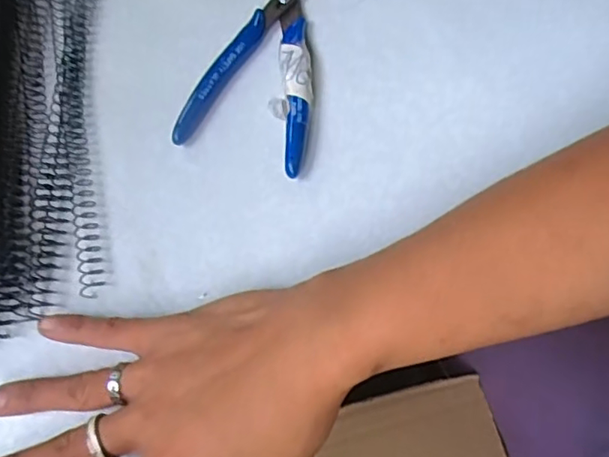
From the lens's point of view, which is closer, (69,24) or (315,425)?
(315,425)

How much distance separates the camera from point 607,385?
0.381 metres

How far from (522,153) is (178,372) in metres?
0.195

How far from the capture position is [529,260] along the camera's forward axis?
0.735 ft

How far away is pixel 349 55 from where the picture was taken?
320 millimetres

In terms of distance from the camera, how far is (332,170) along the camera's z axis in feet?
0.981

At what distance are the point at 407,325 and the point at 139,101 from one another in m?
0.197

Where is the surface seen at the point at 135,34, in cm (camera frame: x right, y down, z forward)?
(-9.9, -11.4, 33.8)

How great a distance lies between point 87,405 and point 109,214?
0.094 m

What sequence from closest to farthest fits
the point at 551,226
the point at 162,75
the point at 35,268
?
the point at 551,226, the point at 35,268, the point at 162,75

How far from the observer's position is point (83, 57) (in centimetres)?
33.1

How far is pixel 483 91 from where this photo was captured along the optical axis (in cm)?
30.7

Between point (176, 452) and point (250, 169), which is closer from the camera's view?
point (176, 452)

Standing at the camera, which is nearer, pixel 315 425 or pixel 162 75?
pixel 315 425

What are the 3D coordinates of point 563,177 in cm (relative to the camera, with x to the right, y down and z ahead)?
(10.7, -2.1, 23.6)

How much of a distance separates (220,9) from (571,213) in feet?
0.751

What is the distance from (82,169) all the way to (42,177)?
0.79 inches

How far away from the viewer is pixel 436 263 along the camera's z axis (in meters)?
0.230

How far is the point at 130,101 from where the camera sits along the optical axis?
32.3cm

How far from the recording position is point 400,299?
0.746 ft

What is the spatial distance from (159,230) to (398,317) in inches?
5.36

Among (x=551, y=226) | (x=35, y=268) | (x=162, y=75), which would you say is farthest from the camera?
(x=162, y=75)

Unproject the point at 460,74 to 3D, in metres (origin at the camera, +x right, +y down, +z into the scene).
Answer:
(0.086, -0.084, 0.312)
